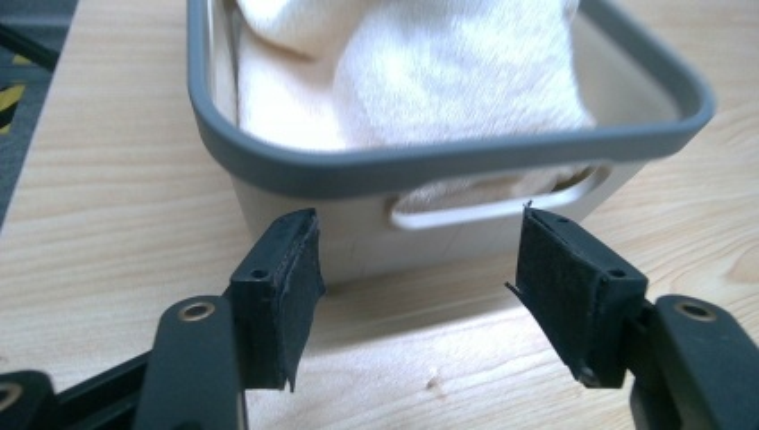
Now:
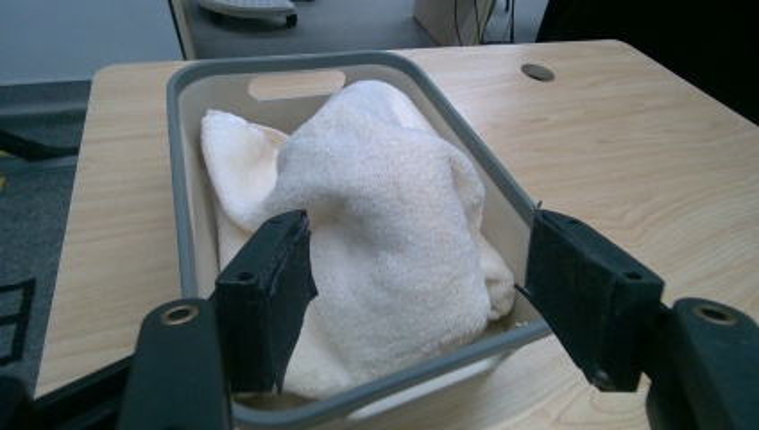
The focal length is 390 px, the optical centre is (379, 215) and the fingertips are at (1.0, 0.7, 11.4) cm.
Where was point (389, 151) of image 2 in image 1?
out of view
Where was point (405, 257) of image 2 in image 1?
[486, 22]
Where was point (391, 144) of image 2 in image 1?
out of view
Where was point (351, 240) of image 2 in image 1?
[410, 18]
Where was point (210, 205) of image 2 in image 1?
[228, 11]
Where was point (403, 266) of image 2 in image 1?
[482, 33]
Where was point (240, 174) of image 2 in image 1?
out of view
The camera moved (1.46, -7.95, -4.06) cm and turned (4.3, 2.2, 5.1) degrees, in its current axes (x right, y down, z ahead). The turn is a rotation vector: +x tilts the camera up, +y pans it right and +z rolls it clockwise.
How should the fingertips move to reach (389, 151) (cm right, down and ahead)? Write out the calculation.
Same point in image 1: out of view, so can't triangulate
Depth ≈ 19.1 cm
Right of the camera = (x - centre x) × depth / focal length = (389 - 379) × 19.1 / 390 = 0.5 cm
Down from the camera = (y - centre y) × depth / focal length = (151 - 215) × 19.1 / 390 = -3.1 cm
Offset = (right, down, depth) - fingertips = (0.5, -3.1, 19.1) - (1.0, 0.7, 11.4) = (-0.5, -3.8, 7.7) cm
Between the fingers? no
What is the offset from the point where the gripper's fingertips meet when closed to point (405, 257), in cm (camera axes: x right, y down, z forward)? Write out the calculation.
Same point in image 1: (486, 22)
Lens distortion: small
Without the rotation = (486, 22) rotated by (-4.3, -2.2, -5.1) degrees = (451, 51)
Disparity in y = 51 - 257 = -206 px
Pixels from centre = 51 - 215 = -164 px
Depth = (focal length × move down - pixels from centre × move ahead) / disparity = (390 × (-7.95) - (-164) × (-4.06)) / (-206) = (-3100.5 - 665.84) / (-206) = -3766.34 / (-206) = 18.3 cm
Right of the camera = (x - centre x) × depth / focal length = (405 - 379) × 18.3 / 390 = 1.2 cm
Down from the camera = (y - centre y) × depth / focal length = (257 - 215) × 18.3 / 390 = 2.0 cm
Offset = (right, down, depth) - fingertips = (1.2, 2.0, 18.3) - (1.0, 0.7, 11.4) = (0.2, 1.3, 6.9) cm
Between the fingers? no
